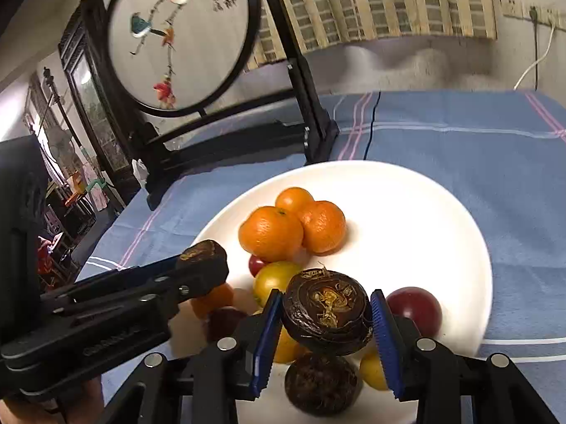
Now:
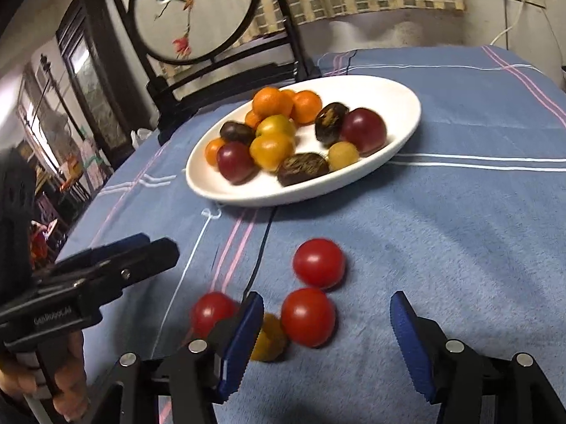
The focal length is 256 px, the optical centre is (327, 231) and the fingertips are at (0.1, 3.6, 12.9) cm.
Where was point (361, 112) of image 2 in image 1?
[409, 300]
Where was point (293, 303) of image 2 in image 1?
out of view
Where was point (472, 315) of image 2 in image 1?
out of view
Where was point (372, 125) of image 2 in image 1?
[423, 314]
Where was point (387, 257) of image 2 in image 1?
out of view
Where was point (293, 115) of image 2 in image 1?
[305, 243]
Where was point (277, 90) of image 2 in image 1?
[282, 211]
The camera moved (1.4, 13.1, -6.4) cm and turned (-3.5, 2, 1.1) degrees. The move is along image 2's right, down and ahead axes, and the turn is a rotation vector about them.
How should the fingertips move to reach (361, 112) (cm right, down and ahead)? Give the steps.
Same point in image 1: (409, 300)
Lens distortion: too large to triangulate
Depth by eye: about 19.6 cm
Right of the camera: about 2.8 cm
Down from the camera: about -9.9 cm
From the fingertips = (right, down, depth) - fingertips = (2.8, -9.9, 19.6) - (0.1, 3.6, 12.9) = (2.7, -13.5, 6.7) cm
Between the fingers? no
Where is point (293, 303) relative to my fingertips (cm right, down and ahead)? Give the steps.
Same point in image 1: out of view, so can't triangulate
Depth by eye: about 12.3 cm
Right of the camera: about -1.7 cm
Down from the camera: about 3.6 cm
From the fingertips = (right, down, depth) - fingertips = (-1.7, 3.6, 12.3) - (0.1, 3.6, 12.9) = (-1.8, 0.0, -0.6) cm
Between the fingers? yes
